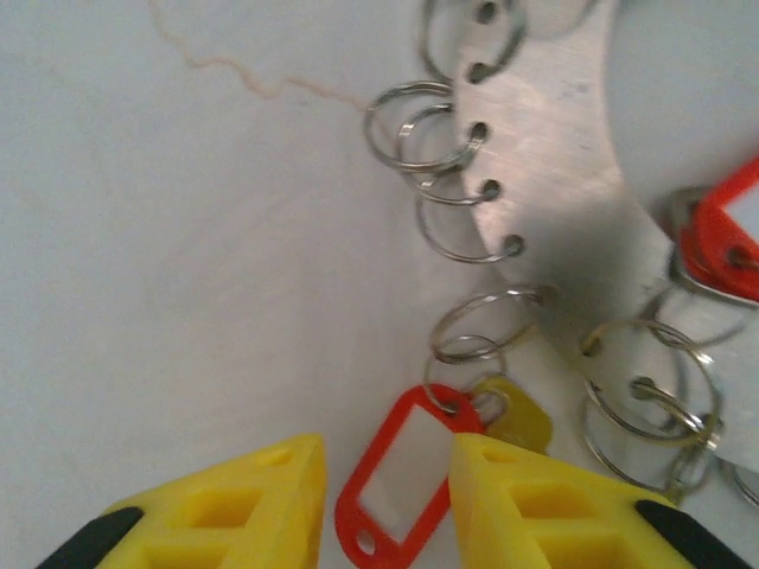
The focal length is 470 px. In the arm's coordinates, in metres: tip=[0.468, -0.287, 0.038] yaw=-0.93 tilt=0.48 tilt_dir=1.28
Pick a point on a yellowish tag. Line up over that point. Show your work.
Yellowish tag: pixel (518, 410)
Going straight down, the gripper lands at: (403, 434)
Error right in the picture ≈ 0.025 m
Error up in the picture ≈ 0.007 m
Picture right, in the arm's axes = (cos(yaw), sin(yaw)) = (cos(-0.93), sin(-0.93)) = (0.598, -0.802)
Picture up, in the arm's axes = (-sin(yaw), cos(yaw)) = (0.802, 0.598)
Move = error right × picture right + error up × picture up = 0.025 × (0.598, -0.802) + 0.007 × (0.802, 0.598) = (0.021, -0.016) m
Target = tip + move = (0.468, -0.287) + (0.021, -0.016) = (0.489, -0.303) m
Distance to move = √(0.021² + (-0.016)²) = 0.026 m
Already lined up (within 0.02 m)? 0.026 ≥ 0.02, so no
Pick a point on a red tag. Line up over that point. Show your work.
Red tag: pixel (397, 484)
Going straight down, the gripper lands at: (403, 434)
Error right in the picture ≈ -0.002 m
Error up in the picture ≈ -0.012 m
Picture right, in the arm's axes = (cos(yaw), sin(yaw)) = (cos(-0.93), sin(-0.93)) = (0.598, -0.802)
Picture up, in the arm's axes = (-sin(yaw), cos(yaw)) = (0.802, 0.598)
Move = error right × picture right + error up × picture up = -0.002 × (0.598, -0.802) + (-0.012) × (0.802, 0.598) = (-0.011, -0.006) m
Target = tip + move = (0.468, -0.287) + (-0.011, -0.006) = (0.457, -0.293) m
Distance to move = √((-0.011)² + (-0.006)²) = 0.013 m
Already lined up (within 0.02 m)? 0.013 < 0.02, so yes
